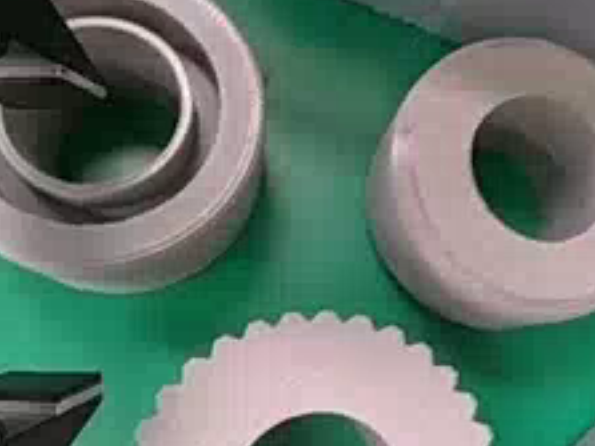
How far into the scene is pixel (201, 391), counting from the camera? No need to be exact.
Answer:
16 centimeters.
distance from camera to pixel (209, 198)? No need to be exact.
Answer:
17 centimeters.
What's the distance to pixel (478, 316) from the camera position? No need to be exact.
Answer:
19 centimeters.
